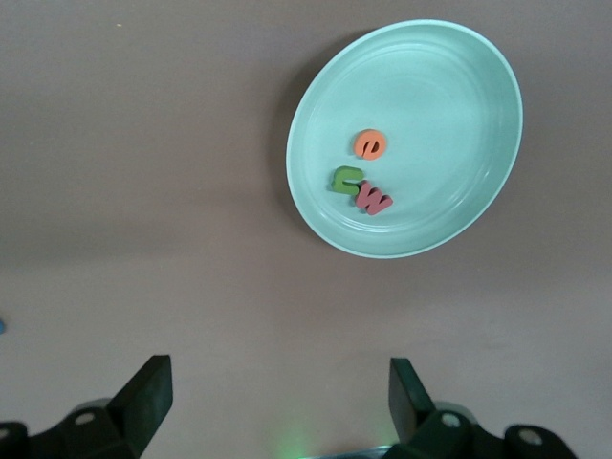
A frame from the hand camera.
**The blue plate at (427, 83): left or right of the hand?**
Right

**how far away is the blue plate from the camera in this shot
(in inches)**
~11.6in

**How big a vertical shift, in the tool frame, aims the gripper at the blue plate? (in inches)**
Up 6.4in

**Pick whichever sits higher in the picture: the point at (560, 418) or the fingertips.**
The fingertips

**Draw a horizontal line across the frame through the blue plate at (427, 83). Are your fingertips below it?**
Yes

